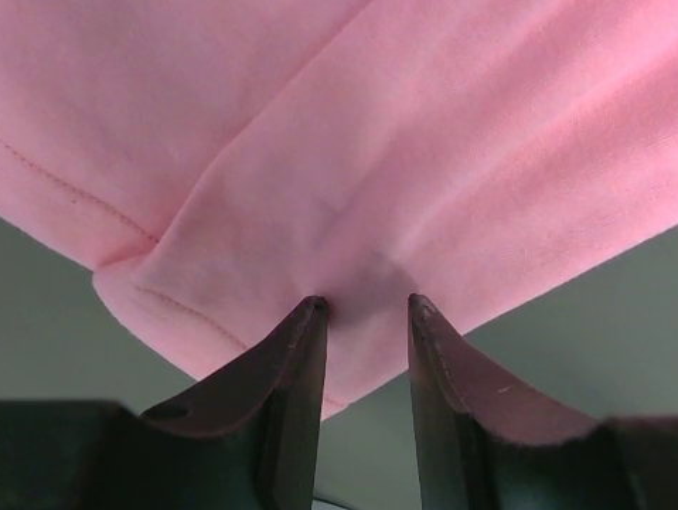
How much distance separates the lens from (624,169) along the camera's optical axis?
0.117 metres

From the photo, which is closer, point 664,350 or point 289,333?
point 289,333

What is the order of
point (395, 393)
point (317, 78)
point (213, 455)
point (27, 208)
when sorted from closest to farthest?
1. point (213, 455)
2. point (317, 78)
3. point (27, 208)
4. point (395, 393)

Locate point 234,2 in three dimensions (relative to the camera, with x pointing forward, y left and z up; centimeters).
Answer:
(11.1, 2.1, 5.1)

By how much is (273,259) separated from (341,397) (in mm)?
54

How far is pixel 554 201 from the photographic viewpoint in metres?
0.124

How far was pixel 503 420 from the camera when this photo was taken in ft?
0.229

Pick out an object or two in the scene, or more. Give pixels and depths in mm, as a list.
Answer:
- pink t-shirt (467, 111): 114 mm

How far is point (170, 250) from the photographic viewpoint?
147 mm

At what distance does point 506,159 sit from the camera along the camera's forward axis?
4.76 inches

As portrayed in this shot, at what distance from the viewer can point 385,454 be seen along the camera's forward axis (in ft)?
0.694

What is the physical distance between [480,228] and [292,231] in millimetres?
47

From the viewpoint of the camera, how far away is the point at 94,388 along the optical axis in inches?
8.57

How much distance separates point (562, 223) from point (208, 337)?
0.105m

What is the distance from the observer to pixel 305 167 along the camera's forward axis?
0.129m

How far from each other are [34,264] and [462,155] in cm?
13.7

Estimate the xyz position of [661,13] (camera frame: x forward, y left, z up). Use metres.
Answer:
(0.095, -0.058, 0.043)

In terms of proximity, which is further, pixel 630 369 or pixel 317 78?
pixel 630 369
